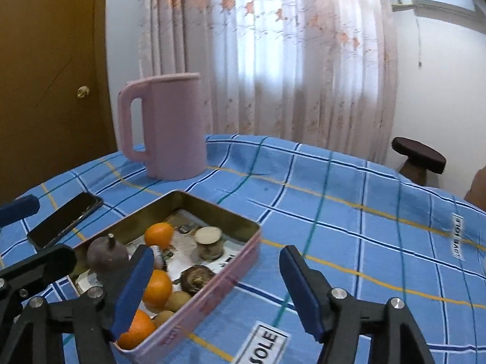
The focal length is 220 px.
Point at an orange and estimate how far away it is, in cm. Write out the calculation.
Location: (160, 234)
Edge pixels: (145, 231), (172, 237)
Span in the image = √((172 − 145)² + (237 − 231)²) = 28 px
Physical span ≈ 3.3 cm
Distance = focal length × physical span / span in the image = 220 × 3.3 / 28 = 25.9 cm
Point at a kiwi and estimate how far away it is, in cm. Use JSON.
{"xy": [178, 298], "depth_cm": 18.8}
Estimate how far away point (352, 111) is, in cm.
147.1
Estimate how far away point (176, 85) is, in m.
0.369
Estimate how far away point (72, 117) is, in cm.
85.7
